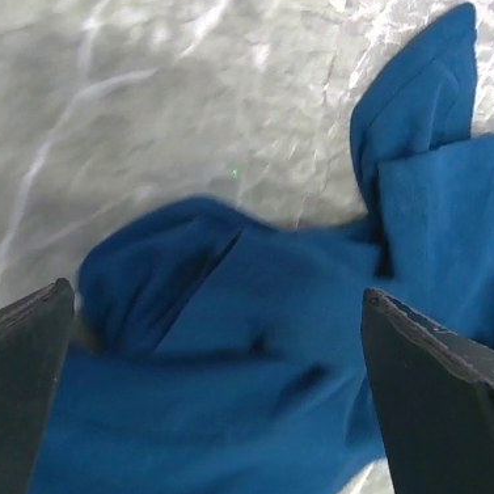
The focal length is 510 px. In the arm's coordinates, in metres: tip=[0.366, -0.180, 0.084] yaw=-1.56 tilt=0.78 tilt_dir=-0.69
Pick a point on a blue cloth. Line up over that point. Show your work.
Blue cloth: at (220, 417)
Going straight down, the gripper lands at: (138, 242)
Offset right in the picture ≈ 0.020 m
Offset up in the picture ≈ -0.069 m
Picture right, in the arm's axes = (cos(yaw), sin(yaw)) = (cos(-1.56), sin(-1.56)) = (0.011, -1.000)
Picture up, in the arm's axes = (-sin(yaw), cos(yaw)) = (1.000, 0.011)
Move = offset right · picture right + offset up · picture up = 0.020 · (0.011, -1.000) + (-0.069) · (1.000, 0.011) = (-0.069, -0.021) m
New position = tip + move = (0.366, -0.180) + (-0.069, -0.021) = (0.297, -0.201) m
Length of the move = √((-0.069)² + (-0.021)²) = 0.072 m
Lined up to begin with (within 0.02 m)? 0.072 ≥ 0.02, so no
